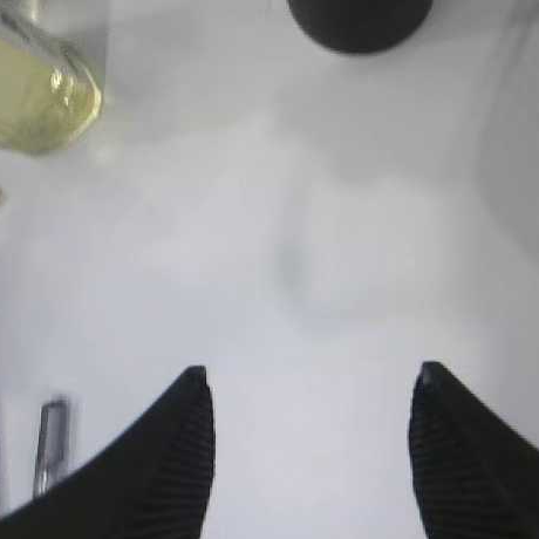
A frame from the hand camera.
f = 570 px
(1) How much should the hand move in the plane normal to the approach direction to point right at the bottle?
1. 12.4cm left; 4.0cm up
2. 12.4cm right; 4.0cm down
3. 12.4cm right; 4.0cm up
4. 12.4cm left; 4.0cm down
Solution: 1
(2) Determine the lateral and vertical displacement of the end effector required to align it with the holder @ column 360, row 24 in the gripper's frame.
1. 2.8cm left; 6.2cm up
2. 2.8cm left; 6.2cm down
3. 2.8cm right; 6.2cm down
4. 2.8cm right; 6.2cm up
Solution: 4
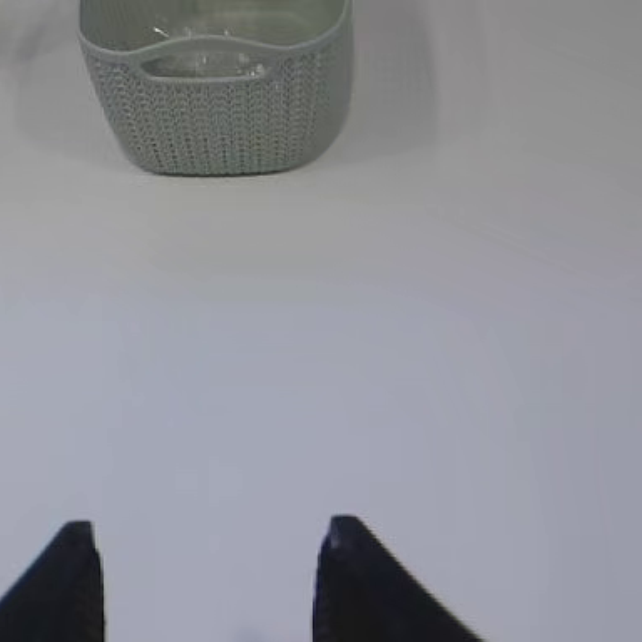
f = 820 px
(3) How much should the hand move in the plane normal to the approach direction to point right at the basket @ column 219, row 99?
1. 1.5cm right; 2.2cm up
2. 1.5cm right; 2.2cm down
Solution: 1
